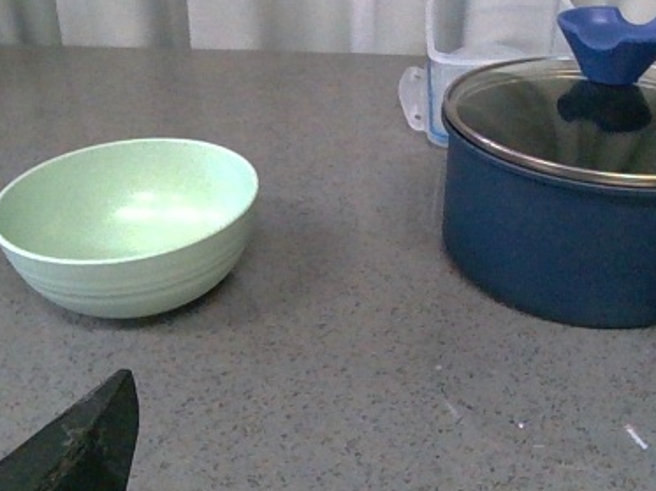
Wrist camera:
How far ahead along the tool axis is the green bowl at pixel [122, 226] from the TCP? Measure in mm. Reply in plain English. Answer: Counting only the direction the gripper points, the green bowl at pixel [122, 226] is ahead of the jaw tips by 287 mm.
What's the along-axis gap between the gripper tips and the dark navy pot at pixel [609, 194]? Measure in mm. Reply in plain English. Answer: In the pointing direction, the distance still to close between the jaws and the dark navy pot at pixel [609, 194] is 205 mm.
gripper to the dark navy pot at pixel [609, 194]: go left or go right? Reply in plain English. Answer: To line up with the dark navy pot at pixel [609, 194], the gripper must shift right.
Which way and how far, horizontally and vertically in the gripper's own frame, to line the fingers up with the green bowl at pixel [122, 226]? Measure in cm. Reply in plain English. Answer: To center the green bowl at pixel [122, 226] on the tool axis, the gripper moves 14.8 cm to the left and 13.6 cm down.
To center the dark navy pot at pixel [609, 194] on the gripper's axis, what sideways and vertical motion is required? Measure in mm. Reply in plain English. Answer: The in-plane displacement from the gripper axis to the dark navy pot at pixel [609, 194] amounts to 106 mm to the right and 73 mm down.
